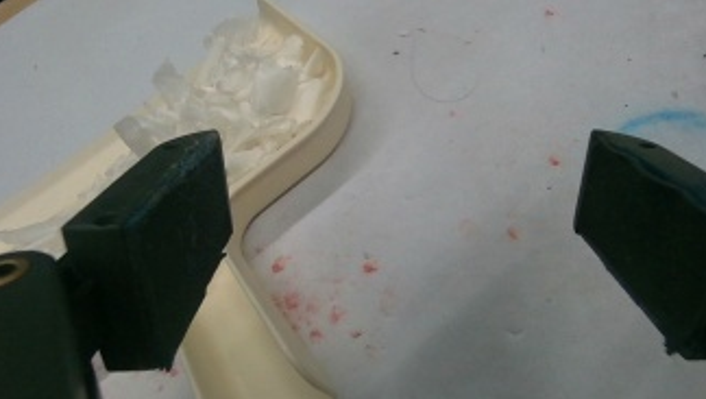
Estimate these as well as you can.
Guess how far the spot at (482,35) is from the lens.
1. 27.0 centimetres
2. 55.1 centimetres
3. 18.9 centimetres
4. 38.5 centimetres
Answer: 3
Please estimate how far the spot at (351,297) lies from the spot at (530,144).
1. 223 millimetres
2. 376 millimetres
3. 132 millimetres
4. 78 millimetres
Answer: 4
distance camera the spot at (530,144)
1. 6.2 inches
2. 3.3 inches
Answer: 1
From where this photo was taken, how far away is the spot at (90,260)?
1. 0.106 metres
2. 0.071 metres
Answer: 2
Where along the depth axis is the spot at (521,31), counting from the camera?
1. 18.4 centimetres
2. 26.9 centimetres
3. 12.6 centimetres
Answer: 1
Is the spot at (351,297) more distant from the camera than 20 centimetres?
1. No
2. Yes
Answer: 1
